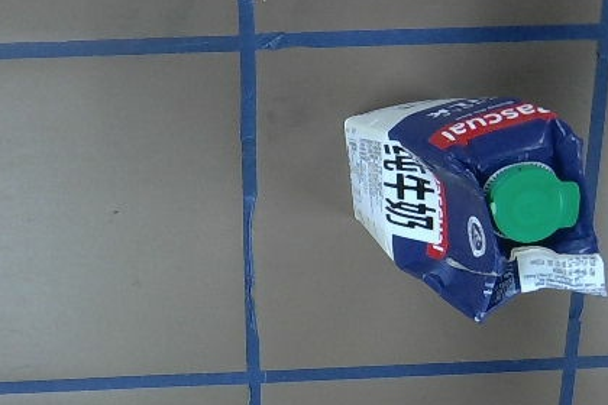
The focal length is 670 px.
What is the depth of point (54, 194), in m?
0.46
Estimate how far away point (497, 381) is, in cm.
51.1
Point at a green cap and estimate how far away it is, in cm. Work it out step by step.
Position in the image: (534, 204)
Edge pixels: (492, 215), (576, 183)
Apparent size = sqrt((576 - 492)**2 + (215 - 183)**2) = 90 px
Physical size ~ 3.6 cm
Depth = focal length * physical size / apparent size = 670 * 3.6 / 90 = 26.8 cm
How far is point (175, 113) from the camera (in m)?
0.45
